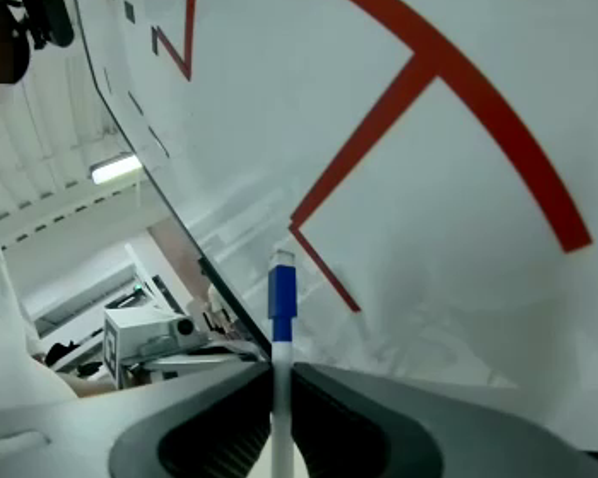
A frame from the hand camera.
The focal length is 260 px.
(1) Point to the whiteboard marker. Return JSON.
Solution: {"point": [281, 395]}
